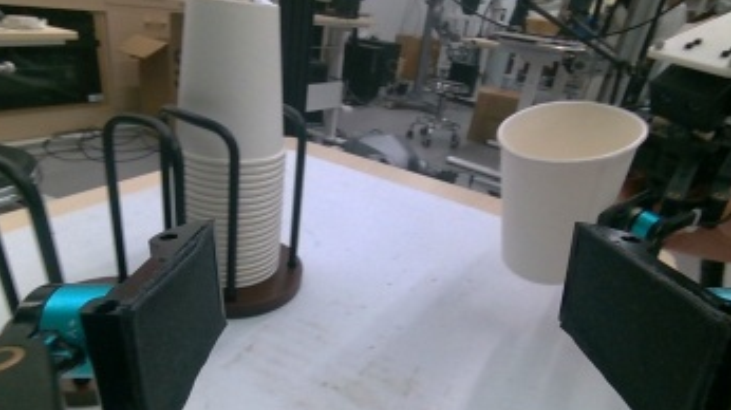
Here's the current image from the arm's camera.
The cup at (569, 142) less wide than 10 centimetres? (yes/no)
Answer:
yes
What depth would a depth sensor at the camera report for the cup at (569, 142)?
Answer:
28.2 centimetres
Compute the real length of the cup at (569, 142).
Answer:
10.8 centimetres
